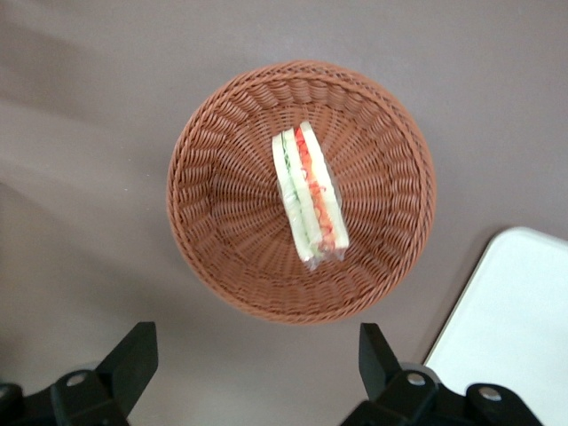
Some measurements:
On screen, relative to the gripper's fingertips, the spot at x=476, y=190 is higher.
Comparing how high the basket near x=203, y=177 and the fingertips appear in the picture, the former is higher.
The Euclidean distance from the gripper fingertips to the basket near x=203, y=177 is 28 cm.
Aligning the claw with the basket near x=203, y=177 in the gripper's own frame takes 8 cm left and 6 cm up.
